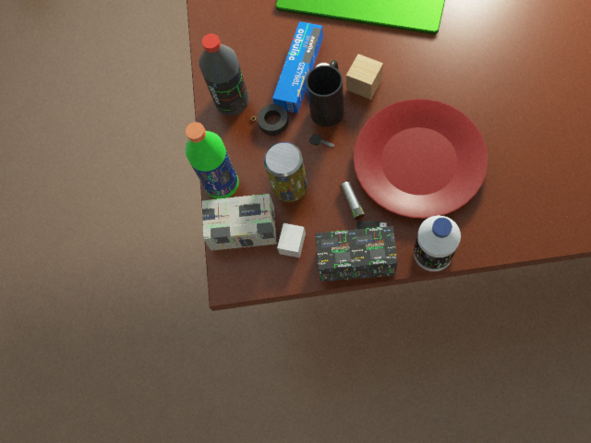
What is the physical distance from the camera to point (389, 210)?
3.773 feet

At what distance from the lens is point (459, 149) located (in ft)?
3.846

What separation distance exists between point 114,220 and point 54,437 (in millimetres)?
705

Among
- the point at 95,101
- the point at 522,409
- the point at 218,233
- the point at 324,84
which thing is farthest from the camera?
the point at 95,101

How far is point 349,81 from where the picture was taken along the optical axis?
3.978 ft

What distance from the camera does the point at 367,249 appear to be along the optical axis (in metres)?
1.048

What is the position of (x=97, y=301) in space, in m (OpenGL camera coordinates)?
(-0.639, -0.258, -2.033)

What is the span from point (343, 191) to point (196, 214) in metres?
1.041

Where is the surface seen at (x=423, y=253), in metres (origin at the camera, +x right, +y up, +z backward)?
(0.211, -0.053, -1.041)

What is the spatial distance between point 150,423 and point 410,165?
119.4 centimetres

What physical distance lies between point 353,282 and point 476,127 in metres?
0.369

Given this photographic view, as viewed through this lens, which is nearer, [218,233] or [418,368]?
[218,233]

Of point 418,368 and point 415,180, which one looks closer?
point 415,180

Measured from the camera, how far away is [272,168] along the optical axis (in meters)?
1.067

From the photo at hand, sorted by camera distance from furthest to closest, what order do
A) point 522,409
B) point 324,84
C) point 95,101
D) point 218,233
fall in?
point 95,101 > point 522,409 > point 324,84 > point 218,233

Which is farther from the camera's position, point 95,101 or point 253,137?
point 95,101

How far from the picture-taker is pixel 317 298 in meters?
1.967

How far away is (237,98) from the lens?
120.5 cm

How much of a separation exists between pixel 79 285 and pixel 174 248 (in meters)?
0.328

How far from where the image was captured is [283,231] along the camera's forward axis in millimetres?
1119

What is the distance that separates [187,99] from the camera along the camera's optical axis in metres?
2.268

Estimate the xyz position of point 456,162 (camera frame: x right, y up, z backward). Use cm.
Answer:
(29.8, 10.8, -116.6)

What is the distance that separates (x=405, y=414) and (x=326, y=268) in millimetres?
955
